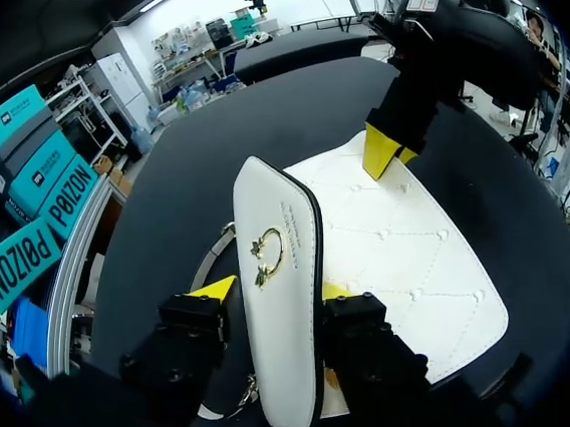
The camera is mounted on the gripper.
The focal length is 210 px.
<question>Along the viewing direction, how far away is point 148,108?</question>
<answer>From the lens, point 148,108 is about 333.0 cm away.</answer>
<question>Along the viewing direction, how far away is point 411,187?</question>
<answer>From the lens, point 411,187 is about 13.7 cm away.</answer>
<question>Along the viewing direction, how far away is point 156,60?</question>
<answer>From the lens, point 156,60 is about 320.9 cm away.</answer>
